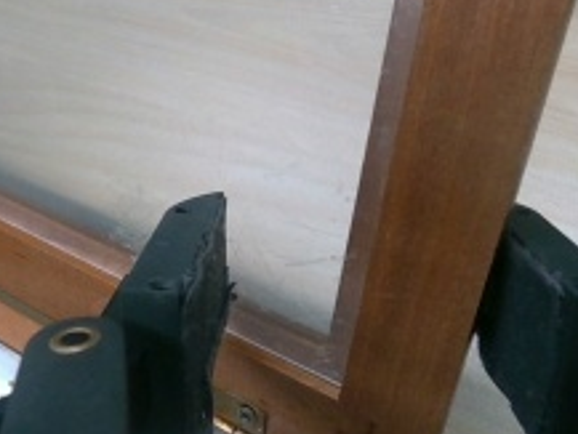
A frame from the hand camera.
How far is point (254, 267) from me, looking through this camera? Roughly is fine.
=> About 191 millimeters.
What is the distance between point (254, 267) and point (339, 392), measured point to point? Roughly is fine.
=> About 106 millimeters.
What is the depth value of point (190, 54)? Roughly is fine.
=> About 251 millimeters.
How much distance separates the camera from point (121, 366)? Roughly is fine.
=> About 63 millimeters.
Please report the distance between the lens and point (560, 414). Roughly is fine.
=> About 72 millimeters.
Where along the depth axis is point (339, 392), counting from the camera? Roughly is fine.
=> About 87 millimeters.
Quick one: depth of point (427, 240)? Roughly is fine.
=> About 78 millimeters.
